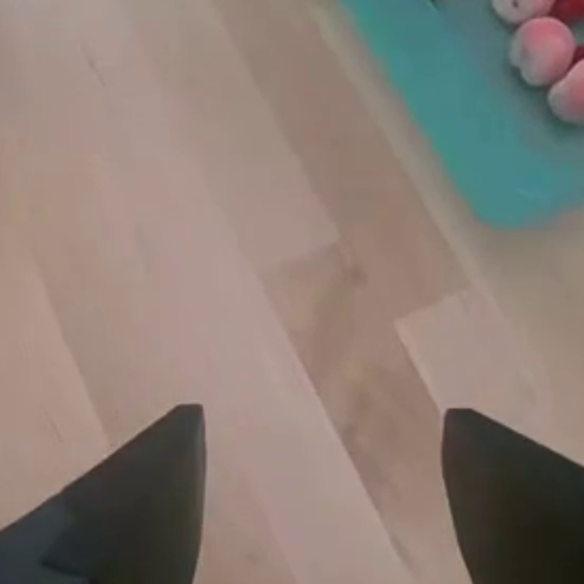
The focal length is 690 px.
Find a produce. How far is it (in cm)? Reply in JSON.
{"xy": [546, 43], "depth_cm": 35.7}
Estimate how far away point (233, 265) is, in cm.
33.0
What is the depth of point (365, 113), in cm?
36.5
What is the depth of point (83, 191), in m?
0.335
